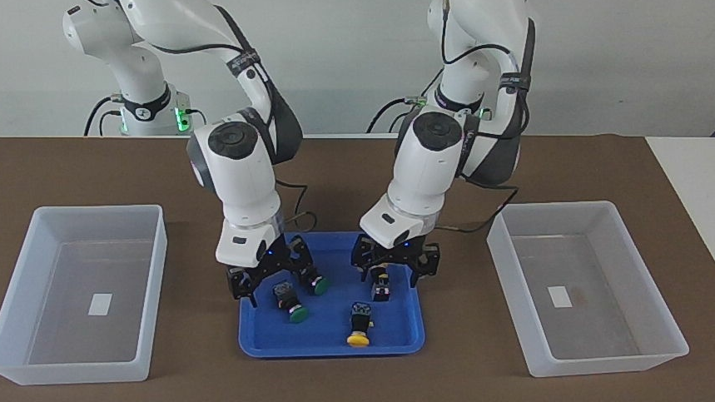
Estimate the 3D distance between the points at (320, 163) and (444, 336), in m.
0.491
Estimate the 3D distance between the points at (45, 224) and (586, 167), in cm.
119.1
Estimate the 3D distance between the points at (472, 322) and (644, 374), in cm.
30.8
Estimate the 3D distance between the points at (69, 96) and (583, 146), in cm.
169.2
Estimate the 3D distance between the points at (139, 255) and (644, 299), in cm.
96.4
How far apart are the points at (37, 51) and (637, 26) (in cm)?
205.0
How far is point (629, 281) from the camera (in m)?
0.969
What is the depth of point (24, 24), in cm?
164.1
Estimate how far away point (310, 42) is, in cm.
175.1
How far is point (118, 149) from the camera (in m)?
1.212
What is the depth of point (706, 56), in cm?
185.7
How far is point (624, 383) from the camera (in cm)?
90.4
